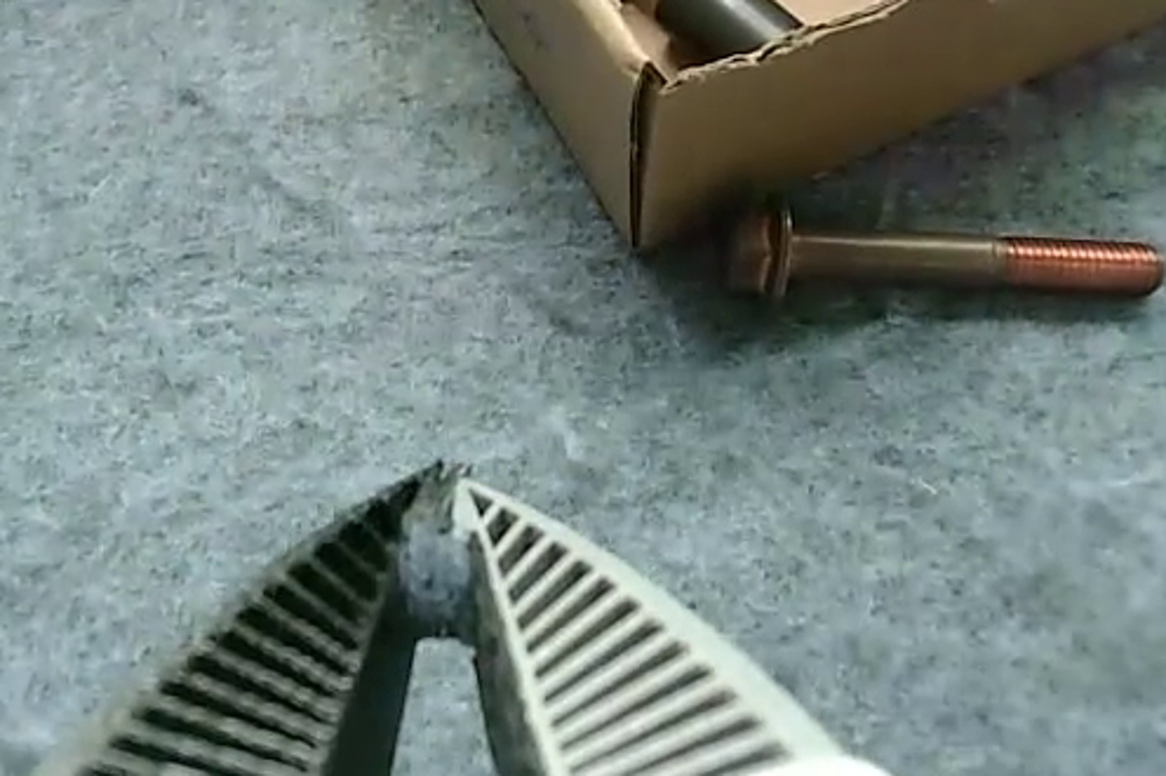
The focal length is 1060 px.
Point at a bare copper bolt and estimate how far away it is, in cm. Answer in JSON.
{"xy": [772, 255], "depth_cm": 18.0}
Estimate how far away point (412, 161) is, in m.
0.21
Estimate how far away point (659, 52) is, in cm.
21.5
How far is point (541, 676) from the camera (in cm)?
9.5
